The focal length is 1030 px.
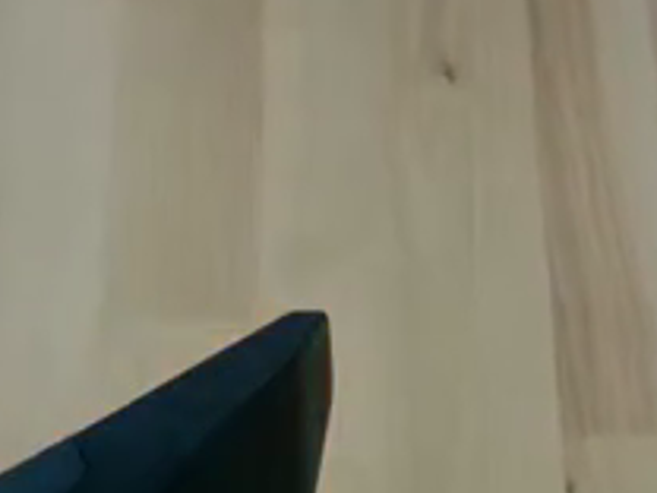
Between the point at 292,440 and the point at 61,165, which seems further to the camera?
the point at 61,165

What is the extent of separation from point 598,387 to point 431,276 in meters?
0.066

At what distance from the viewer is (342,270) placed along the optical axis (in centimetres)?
34.0

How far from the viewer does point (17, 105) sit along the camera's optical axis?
0.359 metres

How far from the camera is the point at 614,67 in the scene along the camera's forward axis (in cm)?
36.2

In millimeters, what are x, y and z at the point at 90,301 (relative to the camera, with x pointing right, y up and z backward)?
(-72, -17, -339)

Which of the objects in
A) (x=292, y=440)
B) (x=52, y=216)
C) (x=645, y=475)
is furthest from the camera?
(x=52, y=216)

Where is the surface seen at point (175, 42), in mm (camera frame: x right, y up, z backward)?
(-51, 71, -366)

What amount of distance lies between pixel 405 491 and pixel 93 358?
0.341ft

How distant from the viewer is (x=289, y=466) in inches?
3.81

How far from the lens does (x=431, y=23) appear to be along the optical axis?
36.8 centimetres

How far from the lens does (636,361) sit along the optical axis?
330 millimetres

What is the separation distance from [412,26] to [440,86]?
26mm

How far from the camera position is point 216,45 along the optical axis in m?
0.365

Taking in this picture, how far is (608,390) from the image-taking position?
32.7 centimetres

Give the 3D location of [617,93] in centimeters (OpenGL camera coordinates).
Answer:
(10.5, 5.6, -35.9)

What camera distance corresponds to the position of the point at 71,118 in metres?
0.358

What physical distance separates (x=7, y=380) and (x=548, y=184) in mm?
181

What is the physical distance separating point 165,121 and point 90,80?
30mm

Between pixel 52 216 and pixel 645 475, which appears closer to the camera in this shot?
pixel 645 475

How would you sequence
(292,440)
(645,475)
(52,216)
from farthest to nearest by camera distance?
(52,216)
(645,475)
(292,440)

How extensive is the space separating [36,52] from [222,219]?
8.8 cm

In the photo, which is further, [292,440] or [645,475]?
[645,475]
